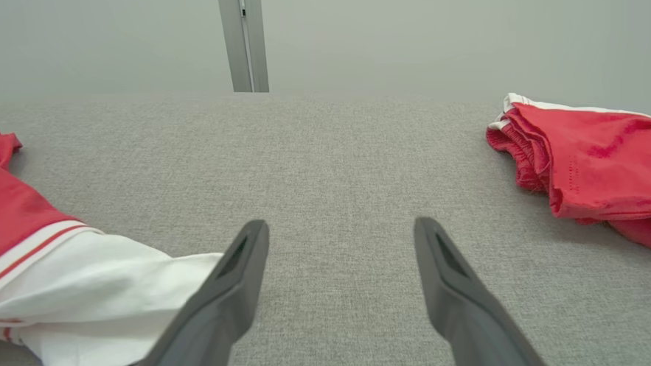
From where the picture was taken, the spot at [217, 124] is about 14.5 inches away.
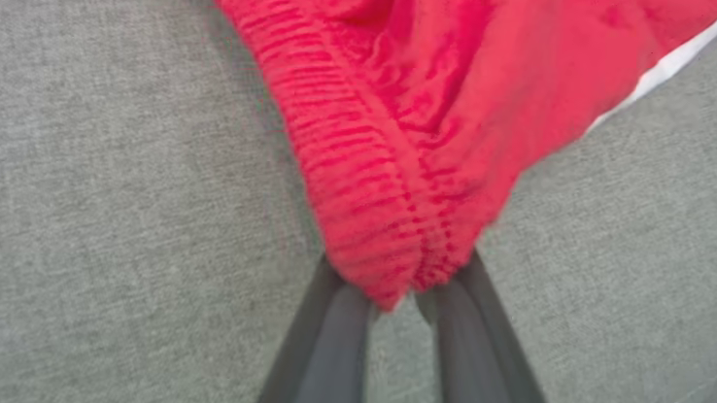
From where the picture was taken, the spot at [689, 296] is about 6.2 inches away.
